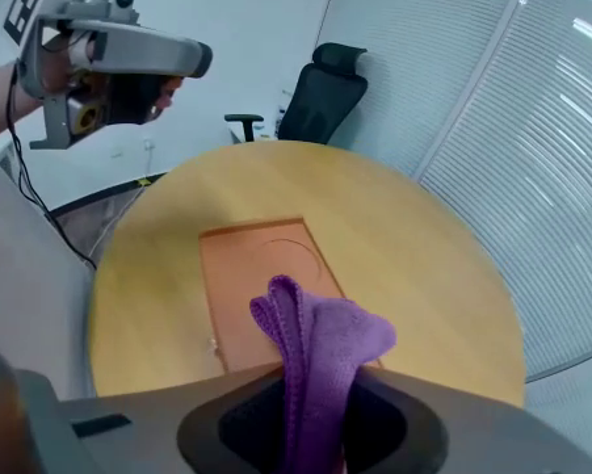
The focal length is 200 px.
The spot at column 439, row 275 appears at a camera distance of 378 millimetres.
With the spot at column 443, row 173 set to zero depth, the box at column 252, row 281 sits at -514 millimetres.
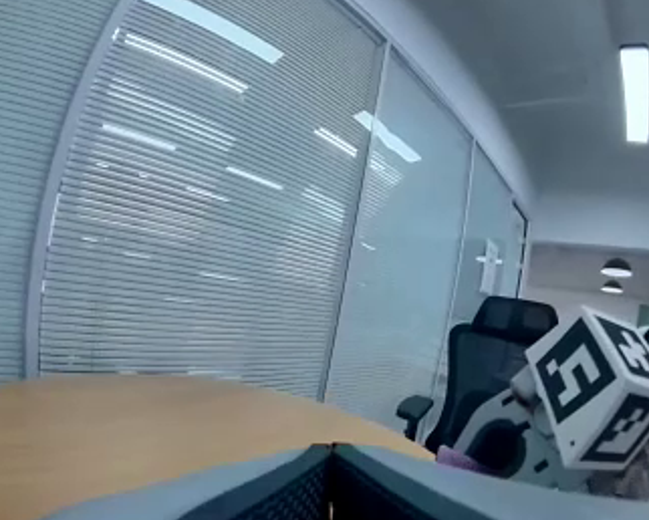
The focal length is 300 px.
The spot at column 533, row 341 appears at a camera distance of 1048 millimetres.
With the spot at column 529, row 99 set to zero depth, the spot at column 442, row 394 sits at -630 millimetres.
